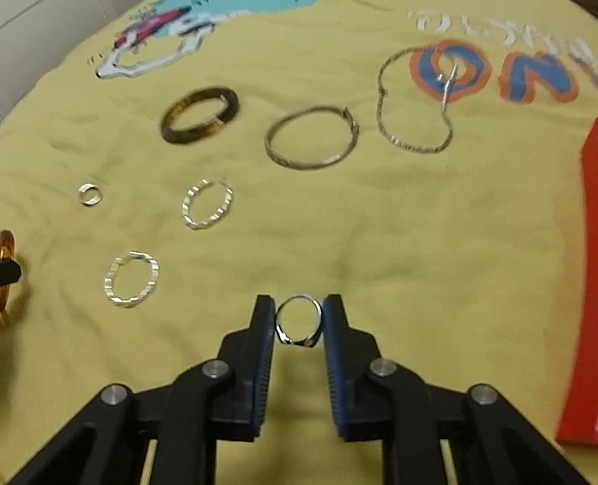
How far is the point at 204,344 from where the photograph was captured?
16.2 cm

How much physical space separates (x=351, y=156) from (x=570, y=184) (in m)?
0.159

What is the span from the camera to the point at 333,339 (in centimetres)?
9.6

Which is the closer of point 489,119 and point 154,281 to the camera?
point 154,281

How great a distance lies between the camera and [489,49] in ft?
0.900

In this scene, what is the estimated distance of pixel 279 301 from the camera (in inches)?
6.62

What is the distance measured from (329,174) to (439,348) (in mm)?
125

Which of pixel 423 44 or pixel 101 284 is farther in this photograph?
pixel 423 44

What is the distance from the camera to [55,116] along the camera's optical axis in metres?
0.388

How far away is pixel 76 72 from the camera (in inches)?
20.23

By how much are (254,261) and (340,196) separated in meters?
0.064

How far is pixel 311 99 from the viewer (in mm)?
259

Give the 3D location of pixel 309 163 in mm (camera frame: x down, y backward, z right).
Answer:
(-53, -218, 7)

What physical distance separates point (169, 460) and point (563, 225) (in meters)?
0.219

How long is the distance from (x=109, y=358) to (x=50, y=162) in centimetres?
28.1

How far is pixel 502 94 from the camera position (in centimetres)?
22.9

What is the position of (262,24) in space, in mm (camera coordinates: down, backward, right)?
(-300, -388, -51)

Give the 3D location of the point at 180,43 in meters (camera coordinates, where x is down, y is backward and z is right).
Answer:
(-0.297, -0.415, -0.180)

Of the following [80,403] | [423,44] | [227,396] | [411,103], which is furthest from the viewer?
[423,44]

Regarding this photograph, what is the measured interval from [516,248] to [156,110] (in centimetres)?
33.4

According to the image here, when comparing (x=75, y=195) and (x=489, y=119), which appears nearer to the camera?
(x=489, y=119)

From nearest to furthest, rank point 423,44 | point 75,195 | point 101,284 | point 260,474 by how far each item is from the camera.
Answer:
1. point 260,474
2. point 101,284
3. point 75,195
4. point 423,44

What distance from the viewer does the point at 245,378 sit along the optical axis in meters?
0.079
